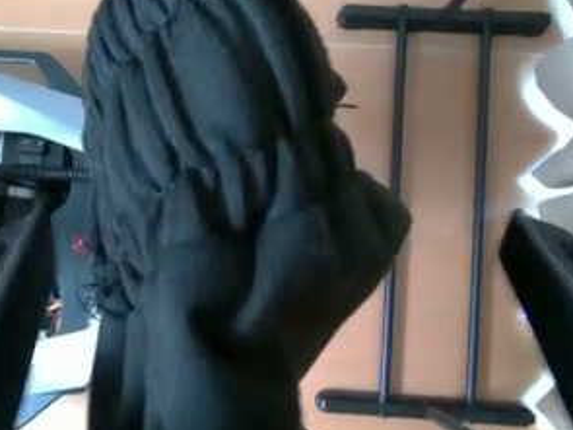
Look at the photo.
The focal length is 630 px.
The point at [61, 364] lies at roughly 0.95 meters from the camera.
Seen from the camera, the point at [539, 395] lies at a depth of 1.20 meters.
From the look of it, the point at [540, 111] is 1.25 meters from the camera.
The camera is separated from the point at [445, 20] by 1.23 meters.
From where the picture was taken, the point at [482, 123] is about 1.22 meters away.
